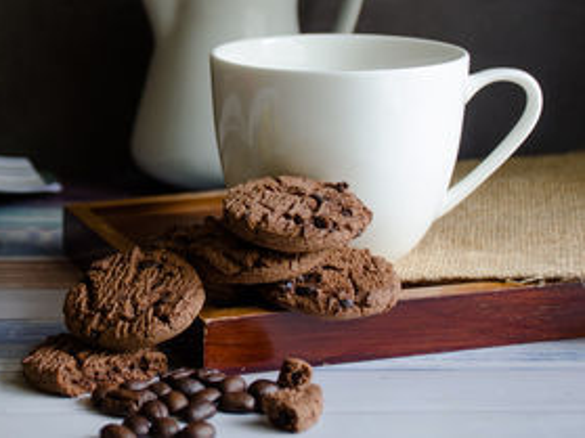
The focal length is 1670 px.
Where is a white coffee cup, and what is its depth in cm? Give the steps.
Position in the image: (357, 122)
Endpoints: (214, 93), (512, 151)
Apparent size = √((512 − 214)² + (151 − 93)²) = 304 px
Real size ≈ 10.9 cm
Distance = focal length × real size / apparent size = 1670 × 10.9 / 304 = 59.9 cm
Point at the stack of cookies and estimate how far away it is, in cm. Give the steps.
Position in the image: (288, 250)
Endpoints: (147, 242), (393, 269)
Apparent size = √((393 − 147)² + (269 − 242)²) = 247 px
Real size ≈ 8.3 cm
Distance = focal length × real size / apparent size = 1670 × 8.3 / 247 = 56.1 cm
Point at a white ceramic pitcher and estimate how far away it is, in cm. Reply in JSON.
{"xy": [210, 19], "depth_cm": 74.2}
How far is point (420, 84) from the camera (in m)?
0.591
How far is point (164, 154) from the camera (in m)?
0.758
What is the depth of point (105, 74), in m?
0.842
